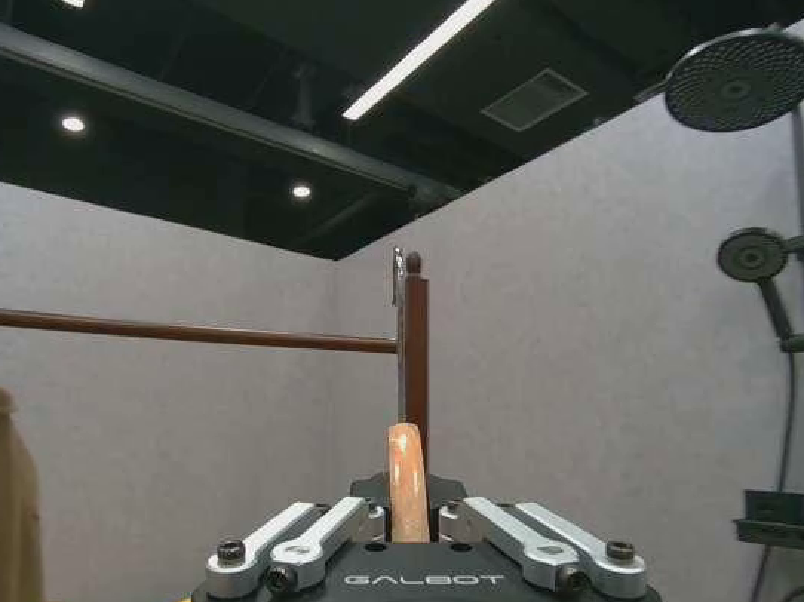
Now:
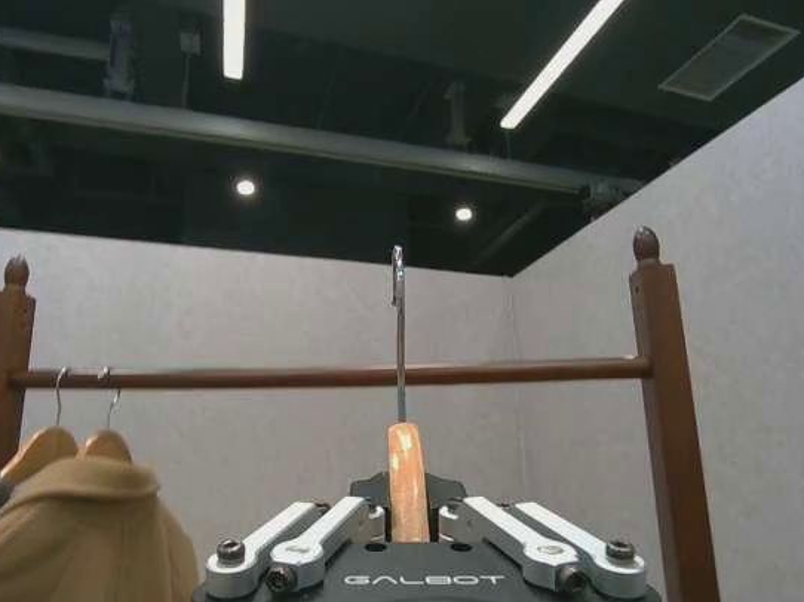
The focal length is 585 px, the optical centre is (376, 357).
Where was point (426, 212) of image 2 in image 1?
[265, 185]
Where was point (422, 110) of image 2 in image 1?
[271, 83]
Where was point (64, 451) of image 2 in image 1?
out of view
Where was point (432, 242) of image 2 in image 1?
[267, 214]
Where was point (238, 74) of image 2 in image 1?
[78, 2]
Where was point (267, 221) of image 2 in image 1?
[93, 165]
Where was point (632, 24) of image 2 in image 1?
[464, 53]
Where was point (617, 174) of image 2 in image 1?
[442, 180]
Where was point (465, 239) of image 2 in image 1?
[299, 215]
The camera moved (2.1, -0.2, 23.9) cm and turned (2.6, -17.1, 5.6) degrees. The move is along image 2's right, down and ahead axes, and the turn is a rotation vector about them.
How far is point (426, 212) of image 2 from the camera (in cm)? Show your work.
Same point in image 1: (265, 185)
Lens distortion: small
With the camera's turn undone = (265, 185) rotated by (-2.6, 17.1, -5.6) degrees = (427, 219)
Parallax in y = 219 - 212 = 7 px, too small to triangulate
Depth ≈ 616.7 cm
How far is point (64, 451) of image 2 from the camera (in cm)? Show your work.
Same point in image 1: out of view, so can't triangulate
Depth ≈ 65.3 cm
